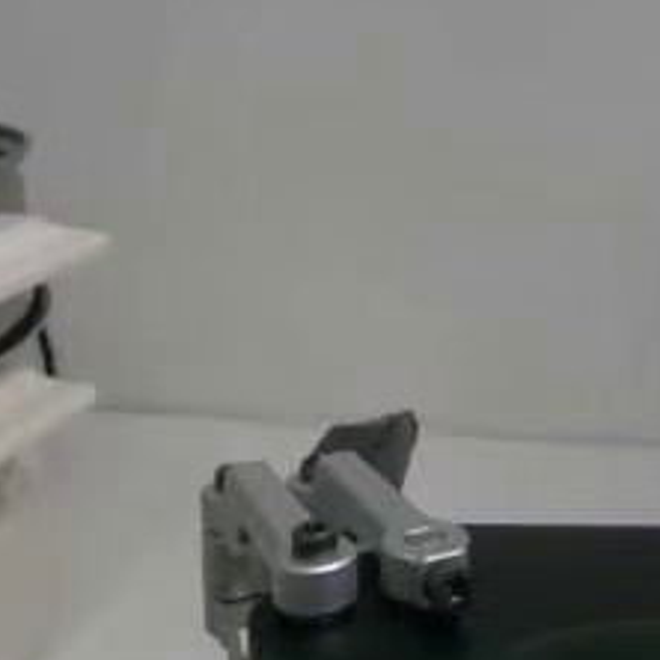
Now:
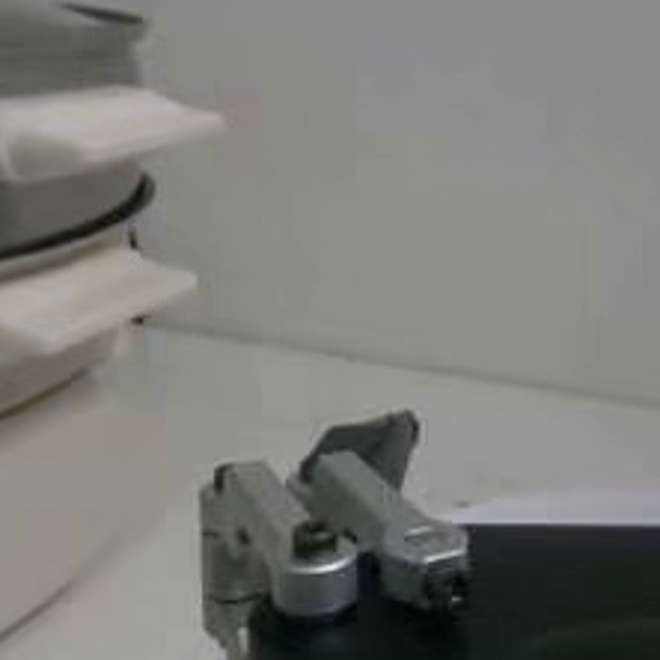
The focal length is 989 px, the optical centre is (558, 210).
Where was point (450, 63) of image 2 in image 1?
[337, 133]
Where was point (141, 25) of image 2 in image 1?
[23, 144]
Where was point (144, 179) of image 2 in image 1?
[39, 293]
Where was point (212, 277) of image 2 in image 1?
[121, 357]
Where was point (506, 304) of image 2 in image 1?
[413, 358]
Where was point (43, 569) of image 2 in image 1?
out of view
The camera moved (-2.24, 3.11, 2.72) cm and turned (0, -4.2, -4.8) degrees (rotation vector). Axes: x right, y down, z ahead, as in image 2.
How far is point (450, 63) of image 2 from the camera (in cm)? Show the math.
Same point in image 1: (337, 133)
Lens distortion: small
Corrected for the turn = (337, 133) rotated by (0, 4.2, 4.8) degrees = (419, 119)
Shift in y = 119 - 63 = 56 px
Pixels from centre = 119 - 210 = -91 px
Depth = (focal length * move down - pixels from centre * move ahead) / shift = (989 * 3.11 - (-91) * 2.72) / 56 = (3075.79 - (-247.52)) / 56 = 3323.31 / 56 = 59.3 cm
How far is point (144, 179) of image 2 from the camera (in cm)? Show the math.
Same point in image 1: (39, 293)
Lens distortion: small
Corrected for the turn = (39, 293) rotated by (0, 4.2, 4.8) degrees = (123, 251)
Shift in y = 251 - 179 = 72 px
Pixels from centre = 251 - 210 = 41 px
Depth = (focal length * move down - pixels from centre * move ahead) / shift = (989 * 3.11 - 41 * 2.72) / 72 = (3075.79 - 111.52) / 72 = 2964.27 / 72 = 41.2 cm
